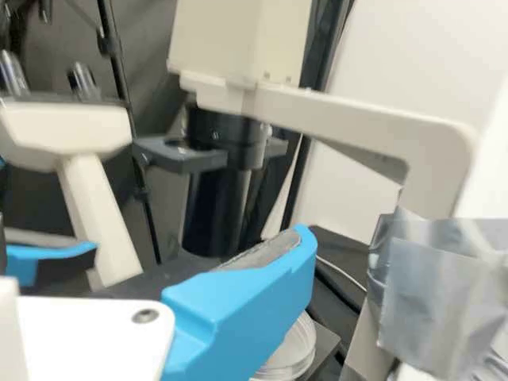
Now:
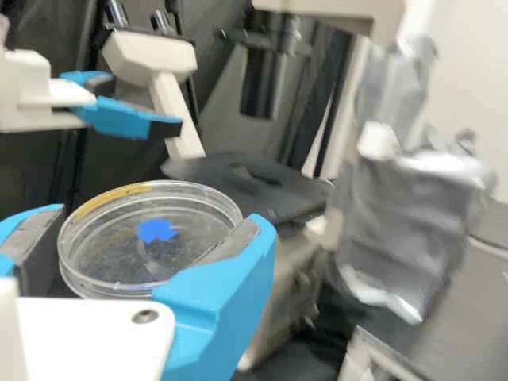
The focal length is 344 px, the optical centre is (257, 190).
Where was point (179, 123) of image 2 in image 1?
[90, 251]
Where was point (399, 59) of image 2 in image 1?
[471, 260]
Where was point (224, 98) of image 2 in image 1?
hidden
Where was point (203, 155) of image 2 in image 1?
[135, 274]
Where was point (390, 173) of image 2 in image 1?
out of view
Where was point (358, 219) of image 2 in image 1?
out of view
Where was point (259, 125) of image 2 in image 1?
hidden
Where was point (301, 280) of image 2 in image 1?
out of view
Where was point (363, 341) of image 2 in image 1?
out of view
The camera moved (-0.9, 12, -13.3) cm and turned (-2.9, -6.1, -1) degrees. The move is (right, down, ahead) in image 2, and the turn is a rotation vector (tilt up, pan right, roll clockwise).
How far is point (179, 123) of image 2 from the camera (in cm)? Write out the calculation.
In image 1: (90, 251)
Lens distortion: small
Without the rotation = (90, 251) rotated by (2.9, 6.1, 1) degrees = (133, 228)
Parallax in y = 228 − 123 = 105 px
Pixels from centre = 228 − 190 = 38 px
Depth = (focal length × move down − pixels from centre × move ahead) / parallax = (344 × 12 − 38 × (-13.3)) / 105 = (4128 − (-505.4)) / 105 = 4633.4 / 105 = 44.1 cm
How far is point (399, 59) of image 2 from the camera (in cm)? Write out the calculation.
In image 1: (471, 260)
Lens distortion: small
Without the rotation = (471, 260) rotated by (2.9, 6.1, 1) degrees = (522, 251)
Parallax in y = 251 − 59 = 192 px
Pixels from centre = 251 − 190 = 61 px
Depth = (focal length × move down − pixels from centre × move ahead) / parallax = (344 × 12 − 61 × (-13.3)) / 192 = (4128 − (-811.3)) / 192 = 4939.3 / 192 = 25.7 cm
